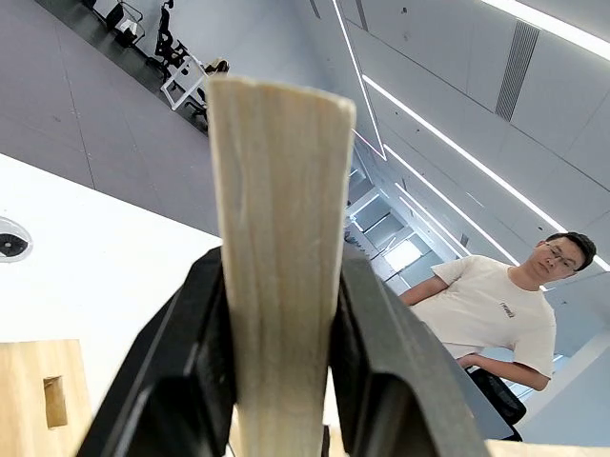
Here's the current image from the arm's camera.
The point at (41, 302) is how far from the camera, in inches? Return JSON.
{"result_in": 10.0}
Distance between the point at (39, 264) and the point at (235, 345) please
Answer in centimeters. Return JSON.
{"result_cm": 31.5}
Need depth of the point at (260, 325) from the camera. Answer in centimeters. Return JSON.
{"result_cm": 6.5}
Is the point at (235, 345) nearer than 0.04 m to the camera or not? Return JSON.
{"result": false}
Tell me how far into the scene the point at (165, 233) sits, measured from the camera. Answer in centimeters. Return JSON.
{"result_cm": 48.1}
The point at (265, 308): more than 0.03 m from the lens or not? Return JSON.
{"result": true}
